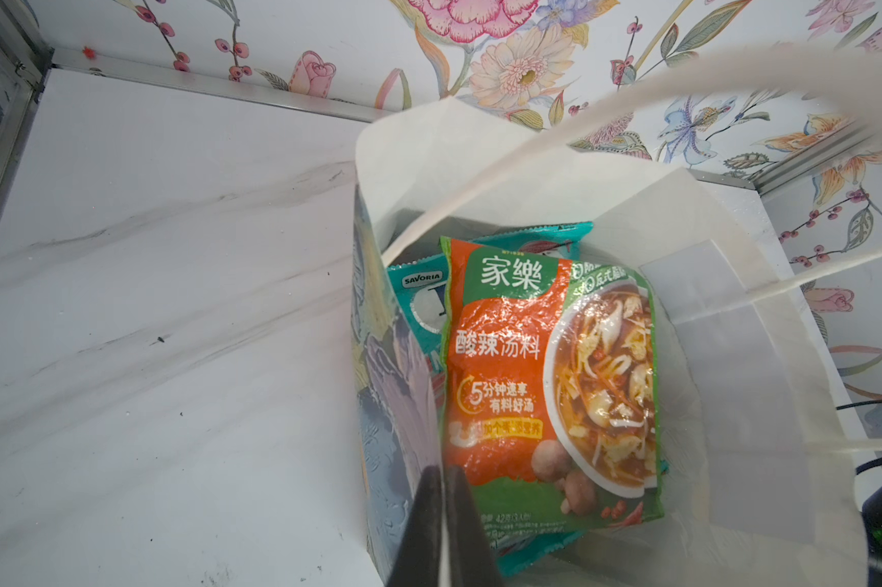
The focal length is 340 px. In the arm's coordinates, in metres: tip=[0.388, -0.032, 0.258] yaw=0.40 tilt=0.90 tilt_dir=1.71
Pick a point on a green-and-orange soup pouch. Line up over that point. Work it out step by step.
Green-and-orange soup pouch: at (549, 422)
Spot straight below the gripper: (355, 459)
Error right in the image ~ 0.064 m
Error up in the image ~ 0.020 m
Image right, in the arm's axes = (cos(yaw), sin(yaw)) = (cos(0.40), sin(0.40)) = (0.921, 0.389)
Image up, in the arm's axes = (-sin(yaw), cos(yaw)) = (-0.389, 0.921)
Move = error right * image right + error up * image up = 0.064 * (0.921, 0.389) + 0.020 * (-0.389, 0.921) = (0.051, 0.043) m
Goal = tip + move = (0.388, -0.032) + (0.051, 0.043) = (0.439, 0.011) m
Distance to move = sqrt(0.051**2 + 0.043**2) = 0.067 m
Lined up before moving (within 0.02 m)? 0.067 >= 0.02, so no
